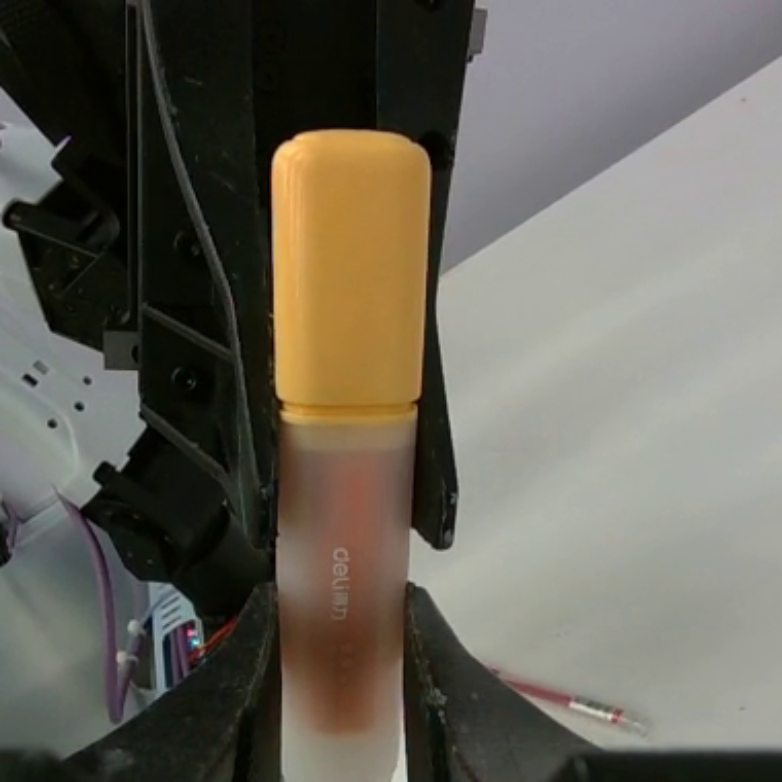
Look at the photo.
Q1. Q: how far are the fingertips from the pale pink pen located at (599, 711)? Tell me briefly.
A1. Close to 27.1 cm.

Q2. Could you tell me how far to the left or right the frosted orange highlighter pen located at (348, 186) is from the fingers? Tell me briefly.
A2. It comes to 0.1 cm to the right.

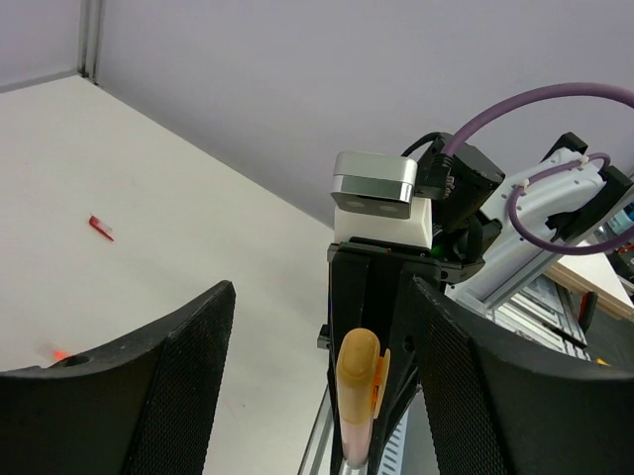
Q3. Q: how far are the fingertips from the orange highlighter? Tell me briefly.
A3. Close to 3.4 cm.

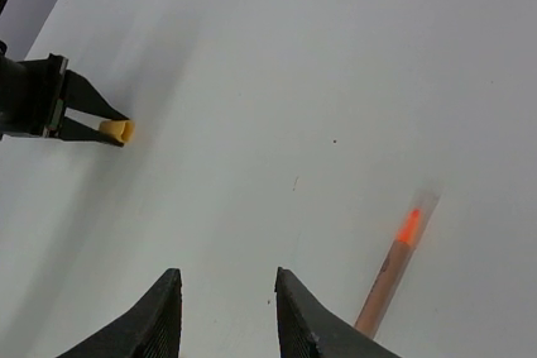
Q4. Q: how far are the fingertips from the orange highlighter? Tell me briefly.
A4. Close to 21.7 cm.

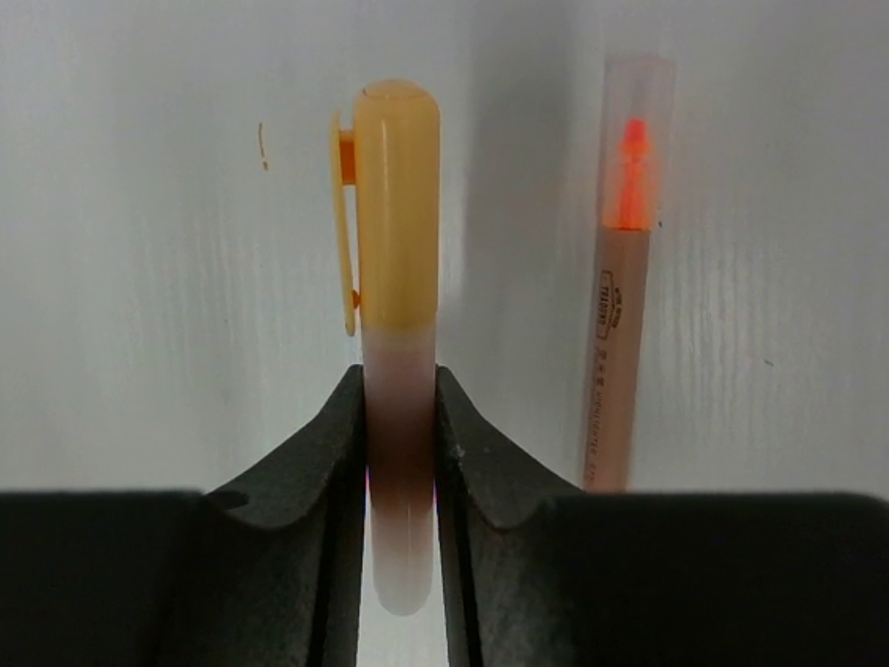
Q5. Q: how far are the fingertips from the pen located at (386, 156)? Tell me briefly.
A5. Close to 6.6 cm.

